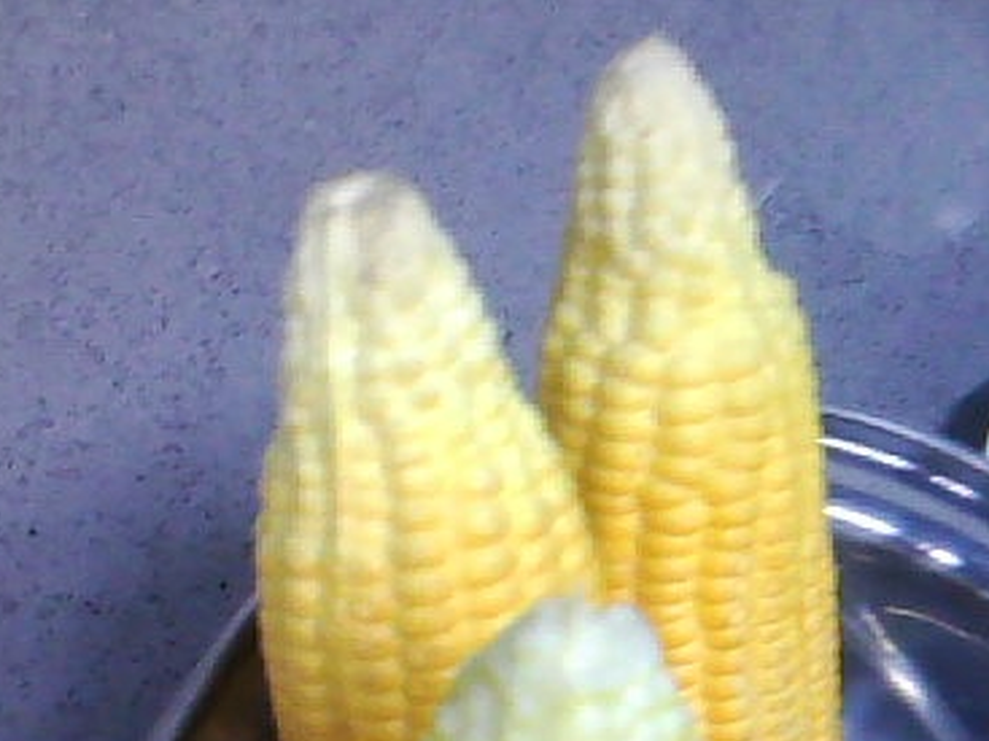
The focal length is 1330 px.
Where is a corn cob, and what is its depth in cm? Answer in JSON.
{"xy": [419, 502], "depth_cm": 14.8}
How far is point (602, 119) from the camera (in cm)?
17.0
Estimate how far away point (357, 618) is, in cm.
15.6
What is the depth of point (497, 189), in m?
0.445
